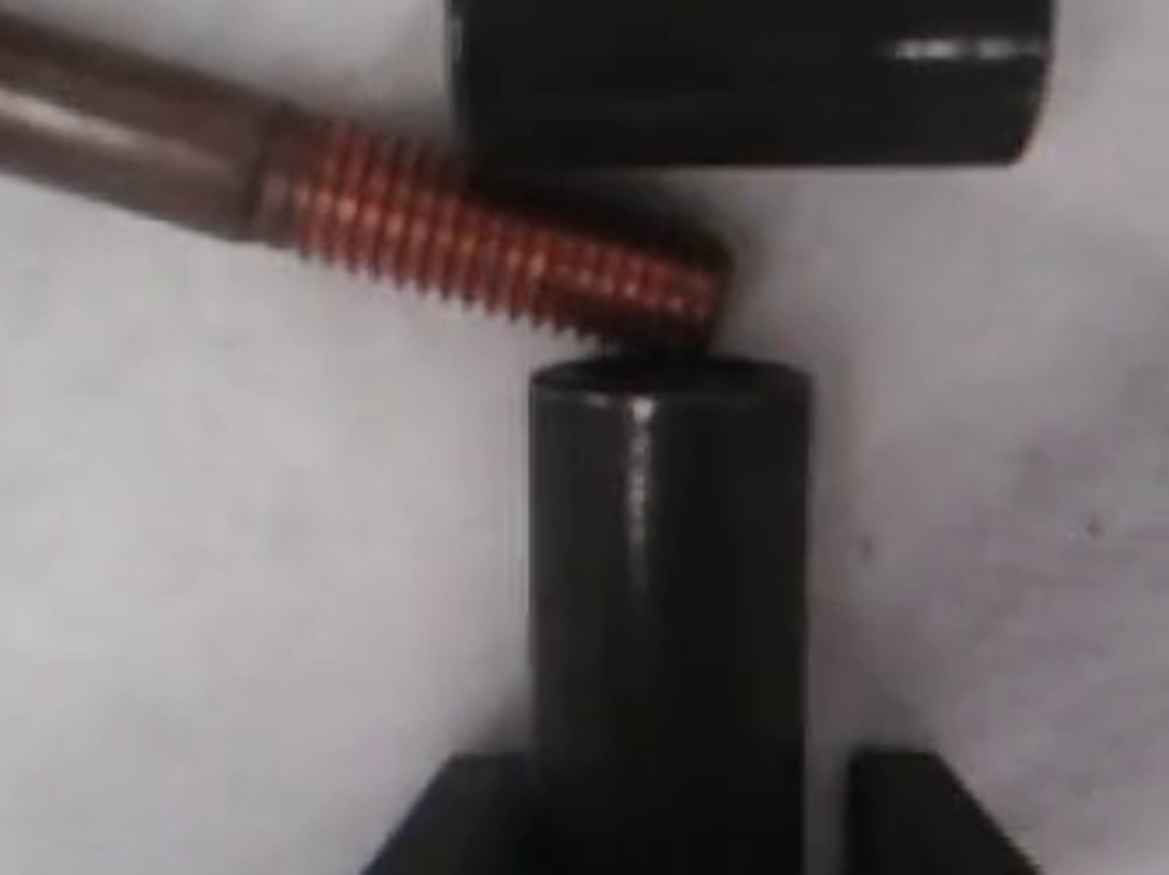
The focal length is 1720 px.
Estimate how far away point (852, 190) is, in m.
0.105
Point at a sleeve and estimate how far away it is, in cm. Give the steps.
Location: (666, 624)
Opposite edges: (530, 642), (806, 642)
Apparent span = 806 − 530 = 276 px
True span ≈ 1.6 cm
Depth = focal length × true span / apparent span = 1720 × 1.6 / 276 = 10.0 cm
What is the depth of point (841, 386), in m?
0.108
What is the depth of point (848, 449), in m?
0.108
